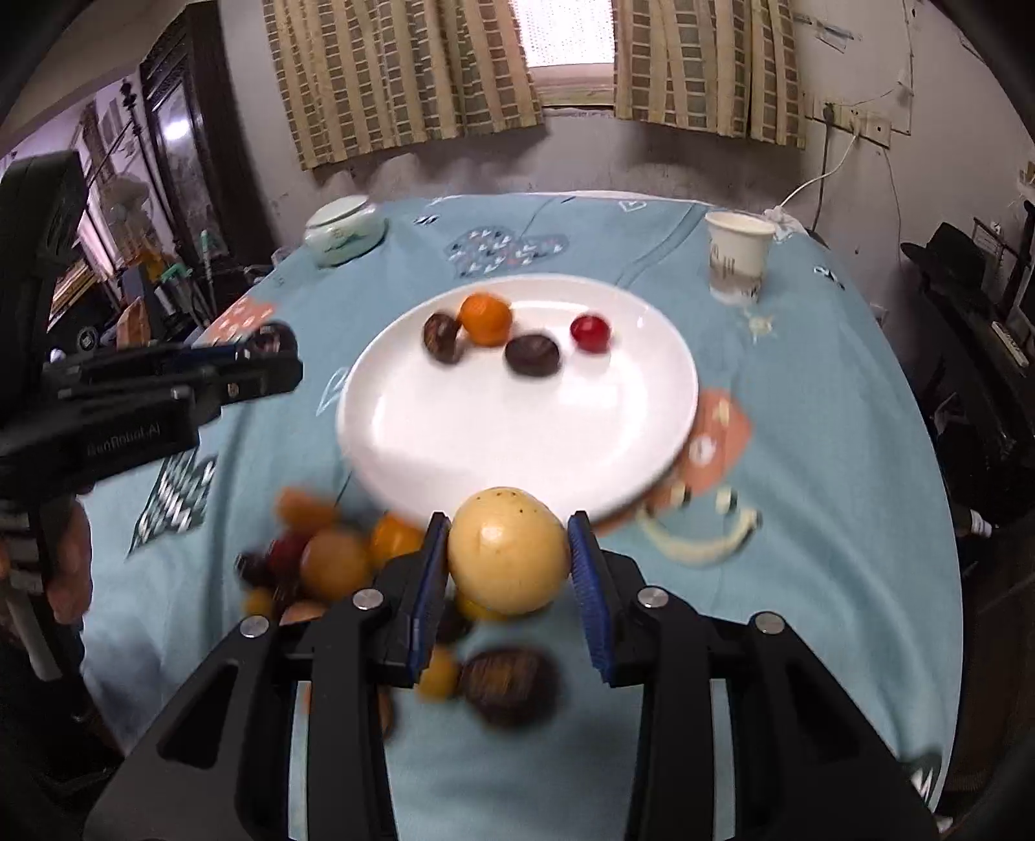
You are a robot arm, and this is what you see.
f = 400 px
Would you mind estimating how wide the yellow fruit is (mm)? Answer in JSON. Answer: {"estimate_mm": 33}
